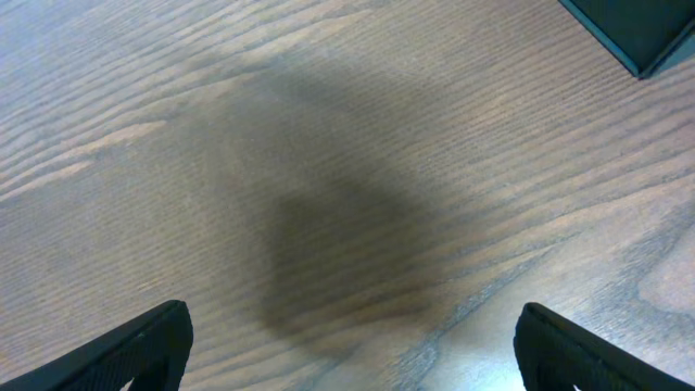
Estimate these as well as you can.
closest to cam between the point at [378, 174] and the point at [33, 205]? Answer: The point at [378, 174].
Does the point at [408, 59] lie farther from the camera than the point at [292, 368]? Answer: Yes.
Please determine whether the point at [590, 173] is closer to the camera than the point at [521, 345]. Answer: No.
